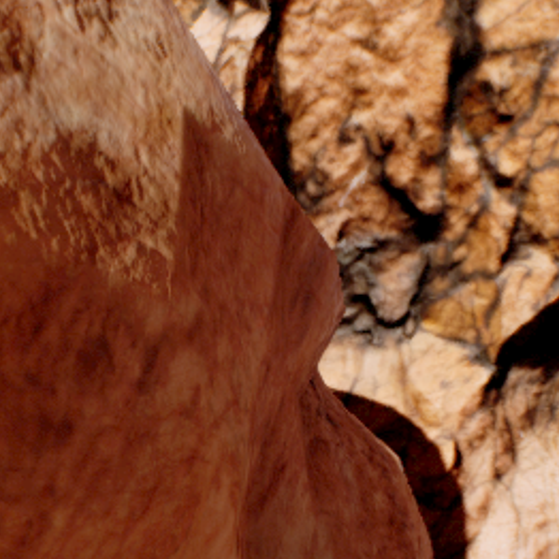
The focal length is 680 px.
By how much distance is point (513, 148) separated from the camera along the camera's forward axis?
20.0m

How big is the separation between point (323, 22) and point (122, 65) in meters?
20.1

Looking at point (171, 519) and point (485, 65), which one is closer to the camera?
point (171, 519)

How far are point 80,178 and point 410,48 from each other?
19.9 metres

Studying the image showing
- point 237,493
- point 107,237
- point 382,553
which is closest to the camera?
point 107,237

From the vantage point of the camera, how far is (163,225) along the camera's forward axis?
8.25ft

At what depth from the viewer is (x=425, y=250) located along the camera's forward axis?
72.6 feet

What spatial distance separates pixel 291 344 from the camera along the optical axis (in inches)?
166

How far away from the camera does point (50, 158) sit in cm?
214

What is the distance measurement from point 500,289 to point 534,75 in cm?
545

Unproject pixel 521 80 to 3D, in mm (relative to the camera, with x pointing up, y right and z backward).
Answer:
(4798, 6150, -19673)

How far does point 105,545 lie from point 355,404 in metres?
19.6

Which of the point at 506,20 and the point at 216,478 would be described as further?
the point at 506,20

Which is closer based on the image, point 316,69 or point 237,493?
point 237,493

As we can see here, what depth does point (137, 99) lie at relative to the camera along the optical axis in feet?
8.65

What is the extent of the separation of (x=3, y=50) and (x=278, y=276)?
179 cm

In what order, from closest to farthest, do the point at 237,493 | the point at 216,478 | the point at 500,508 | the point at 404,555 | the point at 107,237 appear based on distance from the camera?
the point at 107,237 < the point at 216,478 < the point at 237,493 < the point at 404,555 < the point at 500,508

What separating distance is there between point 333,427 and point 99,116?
178 inches

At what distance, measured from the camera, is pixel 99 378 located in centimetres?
211

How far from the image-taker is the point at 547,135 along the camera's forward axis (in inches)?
771

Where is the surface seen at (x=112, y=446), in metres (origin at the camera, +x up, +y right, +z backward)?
(-0.55, -0.55, -2.14)

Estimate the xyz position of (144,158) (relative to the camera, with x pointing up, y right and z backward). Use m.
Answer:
(0.39, -0.49, -2.55)

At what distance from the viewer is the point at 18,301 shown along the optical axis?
1878 millimetres
